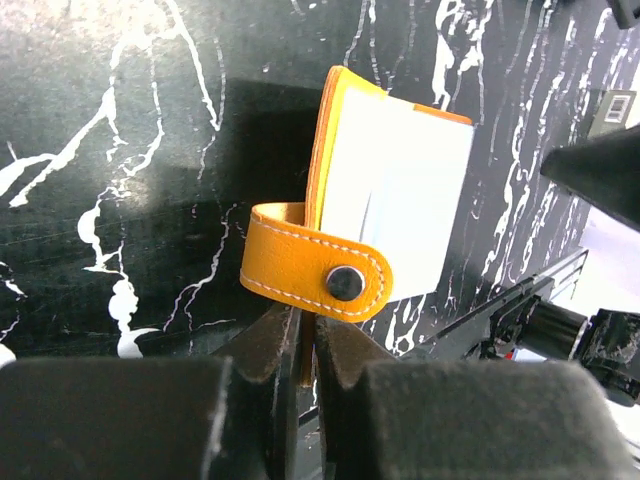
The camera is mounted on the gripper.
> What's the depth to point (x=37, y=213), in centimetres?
9.6 cm, roughly.
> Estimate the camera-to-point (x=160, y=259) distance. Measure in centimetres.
Looks like 12.3 cm.
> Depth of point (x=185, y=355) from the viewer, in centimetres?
Maybe 14.1 cm.
